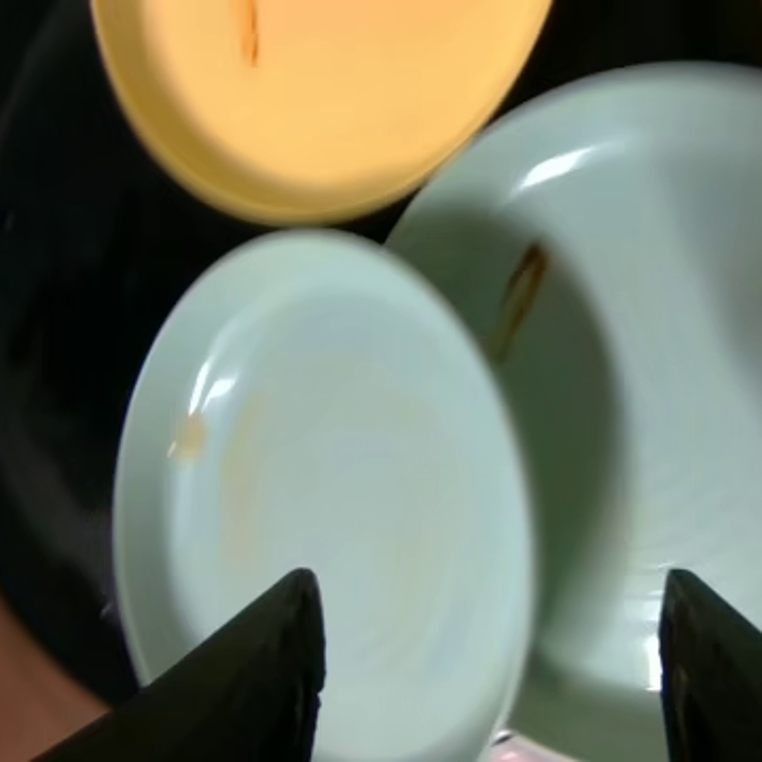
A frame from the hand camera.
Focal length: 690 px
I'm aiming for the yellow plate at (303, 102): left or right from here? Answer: left
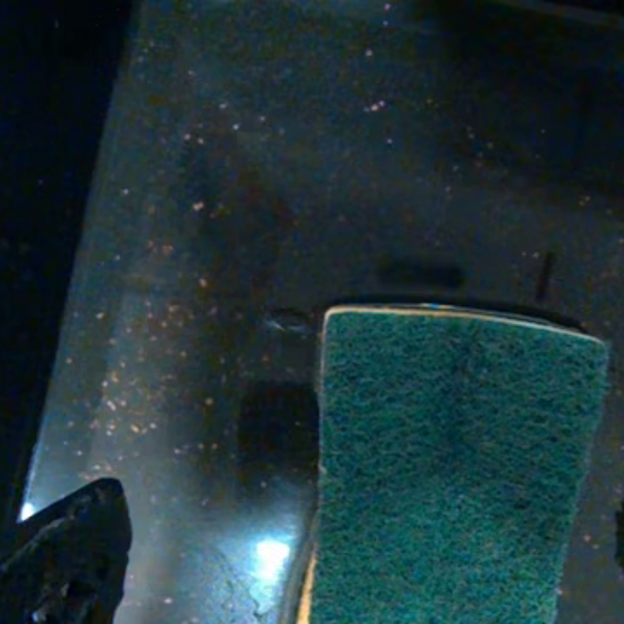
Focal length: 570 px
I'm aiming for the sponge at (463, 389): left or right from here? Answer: right
